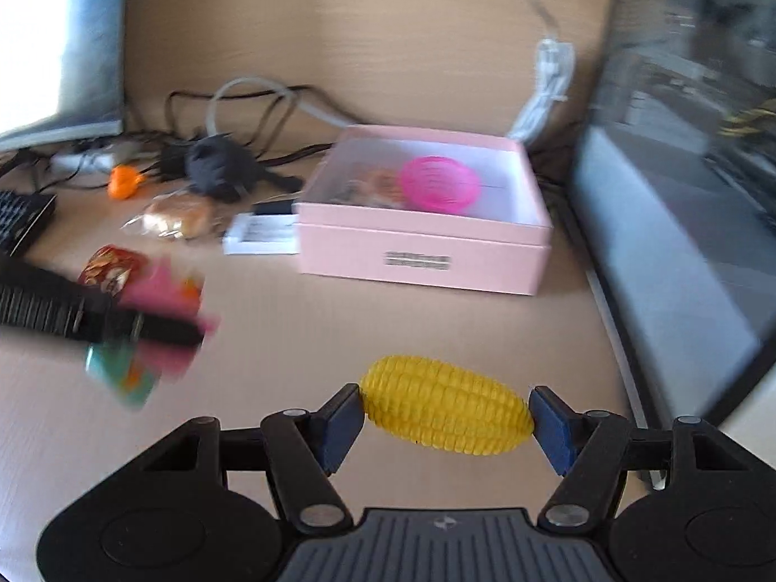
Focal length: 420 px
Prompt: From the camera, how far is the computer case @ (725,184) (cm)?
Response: roughly 19.3 cm

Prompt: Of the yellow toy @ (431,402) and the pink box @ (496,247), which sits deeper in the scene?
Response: the pink box

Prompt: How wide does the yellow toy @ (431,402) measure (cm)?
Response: roughly 2.5 cm

